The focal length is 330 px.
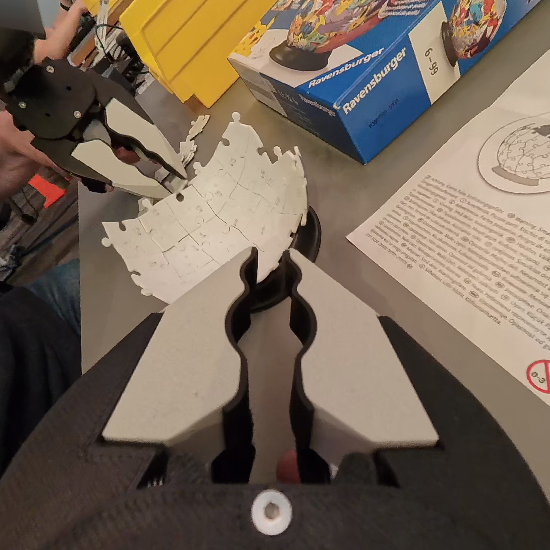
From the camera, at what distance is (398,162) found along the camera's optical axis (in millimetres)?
203

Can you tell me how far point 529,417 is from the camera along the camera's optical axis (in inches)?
4.52

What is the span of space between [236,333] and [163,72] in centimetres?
36.2

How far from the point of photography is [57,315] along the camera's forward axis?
0.375m

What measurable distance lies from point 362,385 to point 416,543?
31 millimetres

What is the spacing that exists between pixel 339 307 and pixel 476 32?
195 millimetres

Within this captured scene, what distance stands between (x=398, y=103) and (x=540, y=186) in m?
0.090

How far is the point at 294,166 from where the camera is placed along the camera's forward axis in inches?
7.72

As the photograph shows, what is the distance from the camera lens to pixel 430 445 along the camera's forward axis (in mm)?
63

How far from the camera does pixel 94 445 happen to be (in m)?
0.061

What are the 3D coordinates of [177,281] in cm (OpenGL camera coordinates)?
(-6.1, -0.4, -20.7)

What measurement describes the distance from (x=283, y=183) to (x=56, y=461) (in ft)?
0.595

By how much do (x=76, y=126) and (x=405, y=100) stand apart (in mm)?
277

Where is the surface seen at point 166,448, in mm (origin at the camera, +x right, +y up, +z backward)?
(-20, -33, -61)

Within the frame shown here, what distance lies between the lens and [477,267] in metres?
0.149

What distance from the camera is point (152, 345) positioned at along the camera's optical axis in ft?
0.272

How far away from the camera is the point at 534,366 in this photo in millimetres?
121

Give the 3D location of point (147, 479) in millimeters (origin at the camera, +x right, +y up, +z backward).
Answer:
(-22, -36, -57)
